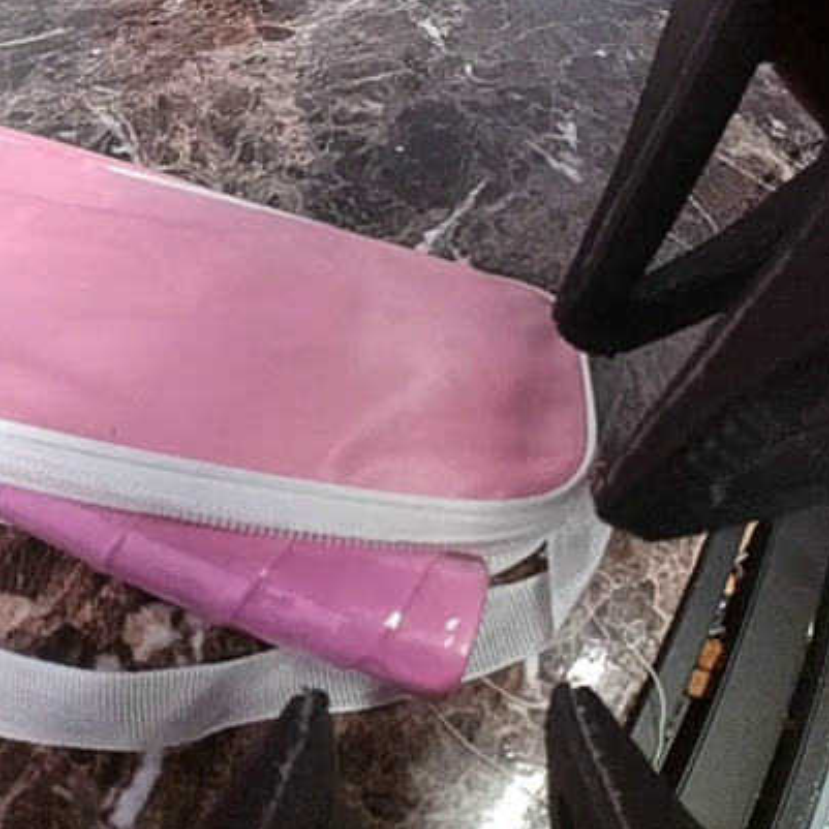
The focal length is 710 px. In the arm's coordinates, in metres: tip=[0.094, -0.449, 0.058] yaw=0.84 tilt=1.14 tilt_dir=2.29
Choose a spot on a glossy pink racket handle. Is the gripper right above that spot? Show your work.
Glossy pink racket handle: at (387, 615)
Where the gripper would land: (385, 757)
Error right in the picture ≈ -0.006 m
Error up in the picture ≈ 0.020 m
Picture right, in the arm's axes = (cos(yaw), sin(yaw)) = (cos(0.84), sin(0.84)) = (0.667, 0.745)
Picture up, in the arm's axes = (-sin(yaw), cos(yaw)) = (-0.745, 0.667)
Move = error right × picture right + error up × picture up = -0.006 × (0.667, 0.745) + 0.020 × (-0.745, 0.667) = (-0.019, 0.009) m
Goal = tip + move = (0.094, -0.449) + (-0.019, 0.009) = (0.075, -0.440) m
Distance to move = √((-0.019)² + 0.009²) = 0.021 m
Lined up (within 0.02 m)? 0.021 ≥ 0.02, so no
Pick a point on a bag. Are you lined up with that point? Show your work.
Bag: at (282, 418)
Where the gripper would land: (385, 757)
Error right in the picture ≈ -0.028 m
Error up in the picture ≈ 0.058 m
Picture right, in the arm's axes = (cos(yaw), sin(yaw)) = (cos(0.84), sin(0.84)) = (0.667, 0.745)
Picture up, in the arm's axes = (-sin(yaw), cos(yaw)) = (-0.745, 0.667)
Move = error right × picture right + error up × picture up = -0.028 × (0.667, 0.745) + 0.058 × (-0.745, 0.667) = (-0.062, 0.018) m
Goal = tip + move = (0.094, -0.449) + (-0.062, 0.018) = (0.032, -0.431) m
Distance to move = √((-0.062)² + 0.018²) = 0.065 m
Lined up (within 0.02 m)? 0.065 ≥ 0.02, so no
